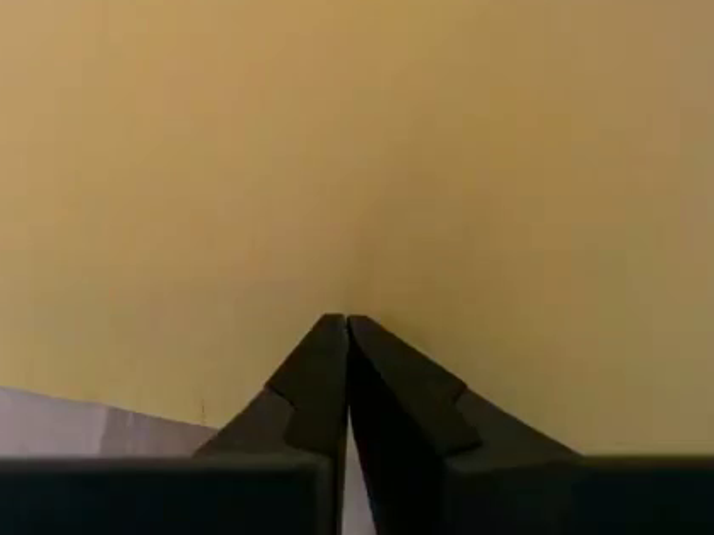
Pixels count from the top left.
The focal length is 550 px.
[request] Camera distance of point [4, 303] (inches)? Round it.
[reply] 5 in.
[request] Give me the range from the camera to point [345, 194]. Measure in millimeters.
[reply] Estimated at 111 mm.
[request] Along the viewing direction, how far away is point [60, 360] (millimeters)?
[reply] I'd say 116 mm.
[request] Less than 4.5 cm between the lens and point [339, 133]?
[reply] No
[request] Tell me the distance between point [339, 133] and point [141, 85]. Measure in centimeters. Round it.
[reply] Straight line: 4 cm.
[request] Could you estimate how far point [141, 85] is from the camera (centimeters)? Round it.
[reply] Depth: 11 cm.
